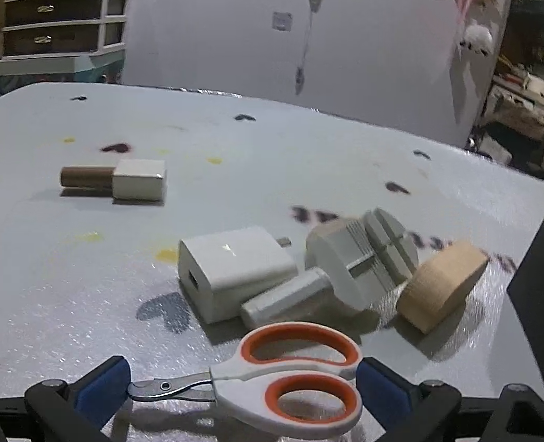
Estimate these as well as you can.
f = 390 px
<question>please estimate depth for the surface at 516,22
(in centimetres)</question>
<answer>About 251.3 cm.</answer>
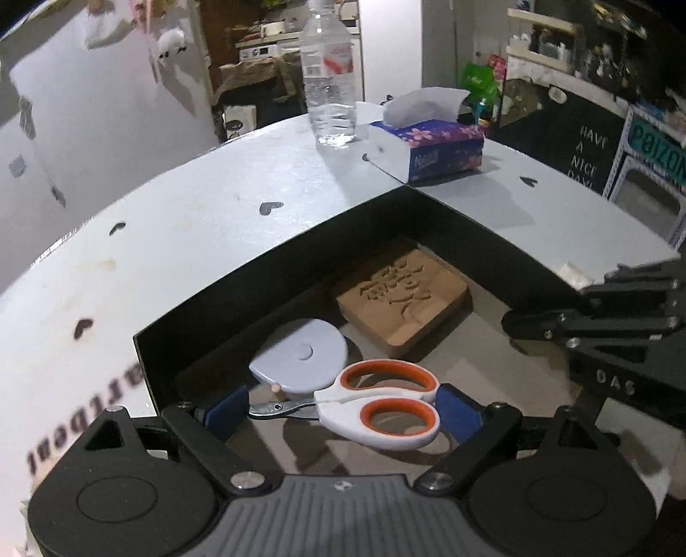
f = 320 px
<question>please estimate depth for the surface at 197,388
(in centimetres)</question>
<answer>About 17.8 cm.</answer>
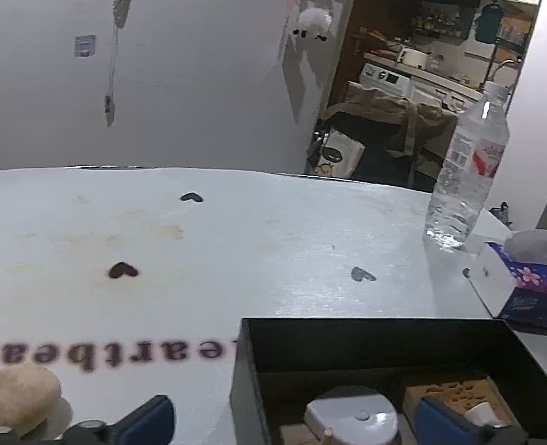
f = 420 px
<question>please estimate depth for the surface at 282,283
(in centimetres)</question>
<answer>About 37.4 cm.</answer>
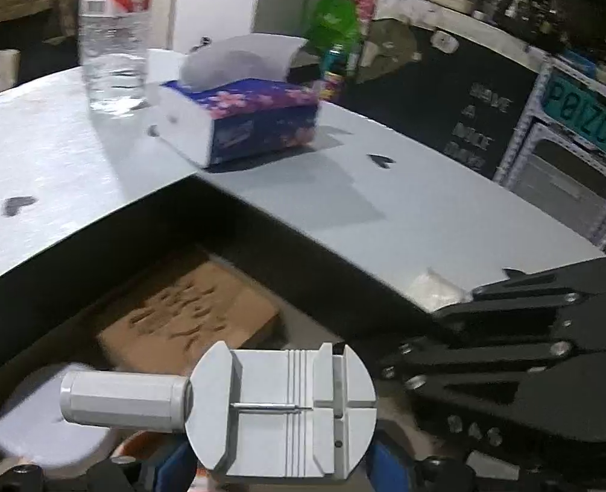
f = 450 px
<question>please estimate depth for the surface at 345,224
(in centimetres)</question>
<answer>About 33.0 cm.</answer>
